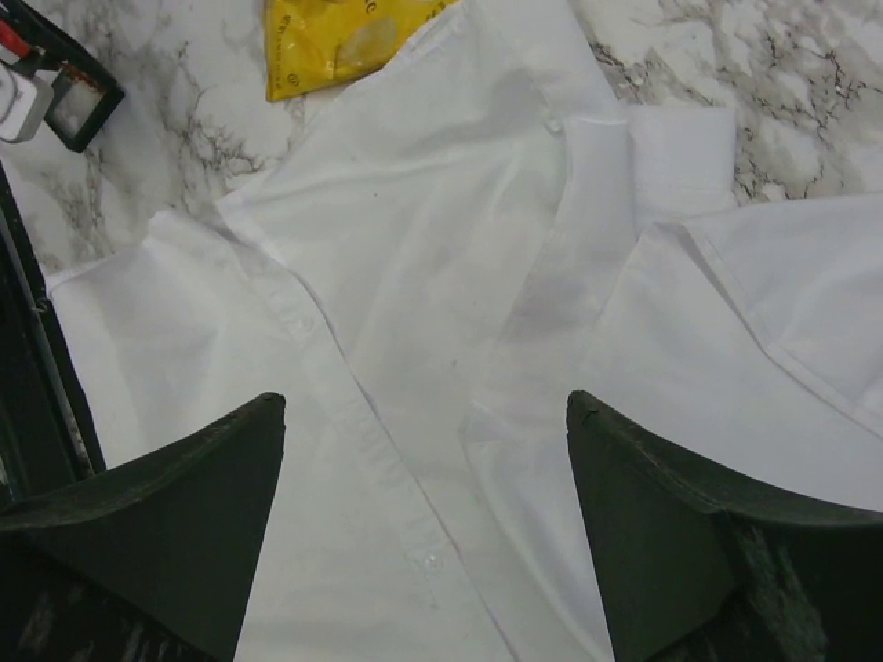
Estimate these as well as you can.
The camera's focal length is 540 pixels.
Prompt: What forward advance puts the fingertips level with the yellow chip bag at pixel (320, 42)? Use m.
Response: Approx. 0.333 metres

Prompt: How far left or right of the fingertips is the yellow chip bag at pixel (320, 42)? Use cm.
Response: 8.2 centimetres to the left

